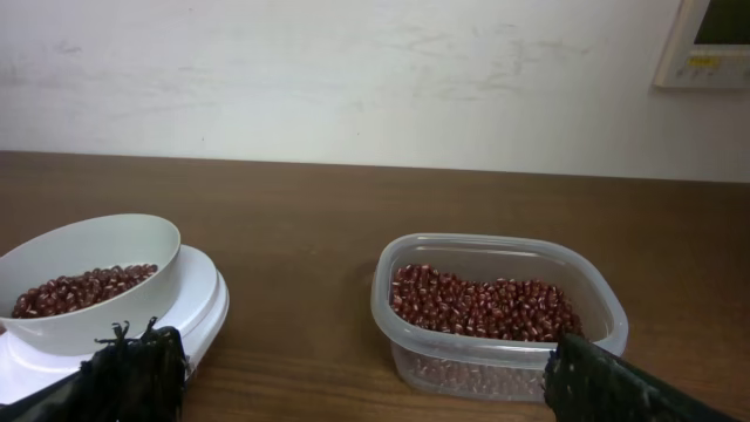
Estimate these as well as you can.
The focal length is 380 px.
Q: What move do the gripper fingers need, in their own frame, to reach the scale @ (x=32, y=368)?
a: right 22.3 centimeters, down 12.6 centimeters and forward 10.8 centimeters
b: left 22.3 centimeters, down 12.6 centimeters and forward 10.8 centimeters
c: right 22.3 centimeters, up 12.6 centimeters and forward 10.8 centimeters
d: left 22.3 centimeters, up 12.6 centimeters and forward 10.8 centimeters
A: b
Q: Along the approach axis only, how far from the fingertips to the bowl @ (x=125, y=239)?
a: 20.6 centimeters
b: 10.0 centimeters
c: 42.2 centimeters
d: 4.9 centimeters
A: a
Q: how much to nudge the hand left or right for the bowl @ (x=125, y=239)
a: left 20.8 centimeters
b: right 20.8 centimeters
A: a
